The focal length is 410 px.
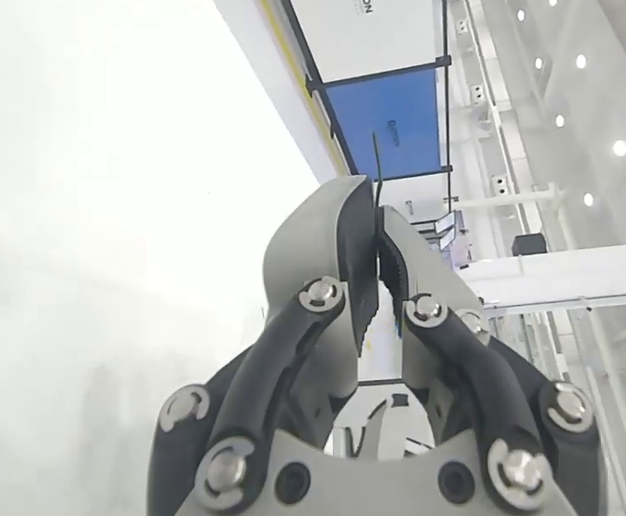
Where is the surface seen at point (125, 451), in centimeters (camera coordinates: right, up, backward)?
(-11.6, -12.0, -28.6)

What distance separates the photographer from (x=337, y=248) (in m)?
0.104

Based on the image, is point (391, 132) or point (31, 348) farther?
point (391, 132)

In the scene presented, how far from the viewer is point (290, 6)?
6.954ft

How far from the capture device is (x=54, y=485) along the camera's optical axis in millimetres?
240

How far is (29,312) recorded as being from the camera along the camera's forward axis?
0.231 m

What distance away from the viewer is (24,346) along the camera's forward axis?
0.750 ft

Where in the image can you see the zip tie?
(375, 161)

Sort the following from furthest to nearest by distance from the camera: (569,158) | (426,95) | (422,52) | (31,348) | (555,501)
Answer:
(569,158)
(426,95)
(422,52)
(31,348)
(555,501)

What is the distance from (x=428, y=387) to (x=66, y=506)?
241mm

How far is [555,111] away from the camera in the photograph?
475.2 centimetres

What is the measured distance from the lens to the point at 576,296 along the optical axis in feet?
11.444

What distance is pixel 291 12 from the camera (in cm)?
214.4

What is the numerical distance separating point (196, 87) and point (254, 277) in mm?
216

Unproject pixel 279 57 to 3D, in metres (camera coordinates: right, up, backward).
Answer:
(-0.198, 1.174, -2.173)

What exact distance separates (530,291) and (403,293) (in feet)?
13.863

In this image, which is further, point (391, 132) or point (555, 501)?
point (391, 132)

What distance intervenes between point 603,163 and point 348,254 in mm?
5575
